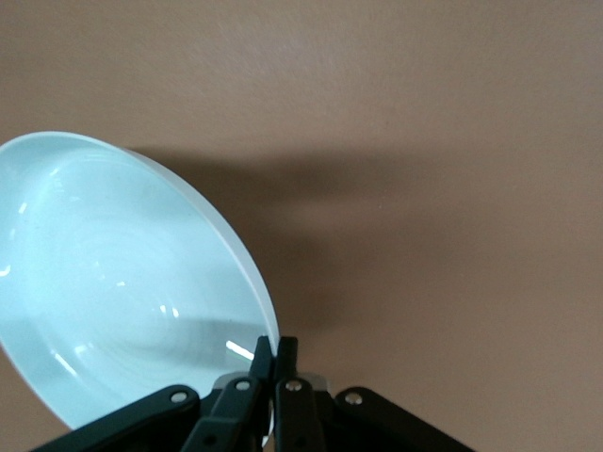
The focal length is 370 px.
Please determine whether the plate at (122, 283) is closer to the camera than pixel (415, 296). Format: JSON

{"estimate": true}

